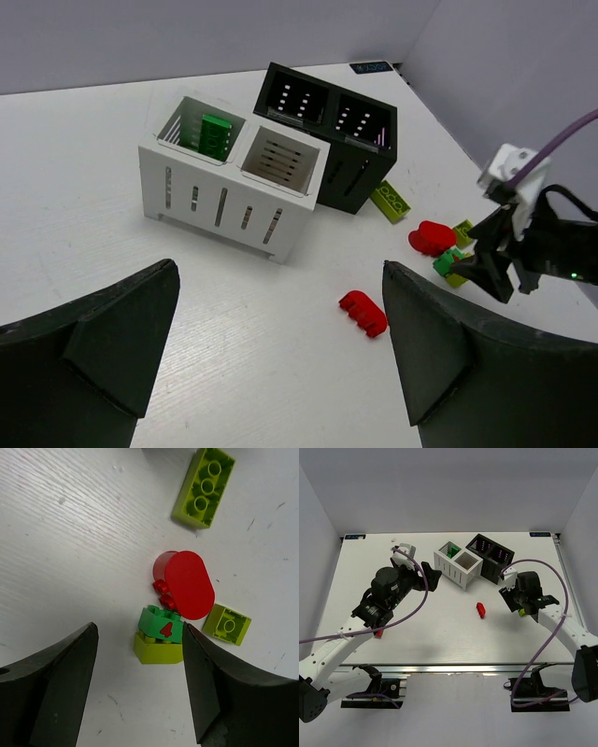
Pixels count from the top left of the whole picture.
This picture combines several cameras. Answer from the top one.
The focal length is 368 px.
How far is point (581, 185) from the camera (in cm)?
62.4
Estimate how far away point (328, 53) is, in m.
0.73
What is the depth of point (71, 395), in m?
0.08
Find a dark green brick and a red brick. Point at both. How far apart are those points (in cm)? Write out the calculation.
Dark green brick: pixel (213, 133), depth ≈ 43.3 cm
Red brick: pixel (363, 313), depth ≈ 45.2 cm
Gap in the image plane ≈ 28.2 cm
Depth gap = 45.2 − 43.3 = 1.9 cm
Total distance = √(gap in the image plane² + depth gap²) = √(28.2² + 1.9²) = 28.3 cm
